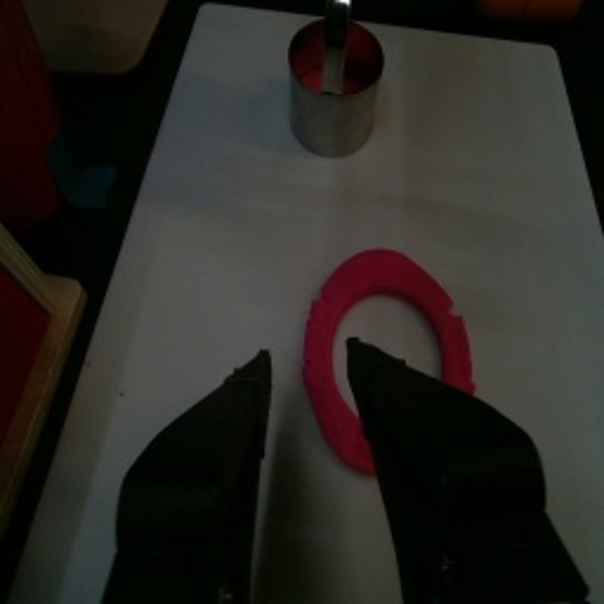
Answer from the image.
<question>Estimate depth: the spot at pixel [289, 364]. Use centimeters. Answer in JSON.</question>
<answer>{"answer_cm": 18.6}</answer>
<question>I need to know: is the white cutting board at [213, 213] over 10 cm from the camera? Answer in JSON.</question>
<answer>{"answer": true}</answer>
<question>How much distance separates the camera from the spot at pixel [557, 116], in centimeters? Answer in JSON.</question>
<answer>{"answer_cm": 25.5}</answer>
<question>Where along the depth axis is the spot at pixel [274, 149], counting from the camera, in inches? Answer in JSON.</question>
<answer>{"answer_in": 9.4}</answer>
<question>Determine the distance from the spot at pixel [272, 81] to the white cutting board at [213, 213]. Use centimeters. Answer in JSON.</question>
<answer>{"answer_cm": 9.6}</answer>
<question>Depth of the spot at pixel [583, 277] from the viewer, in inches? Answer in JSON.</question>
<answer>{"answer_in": 8.2}</answer>
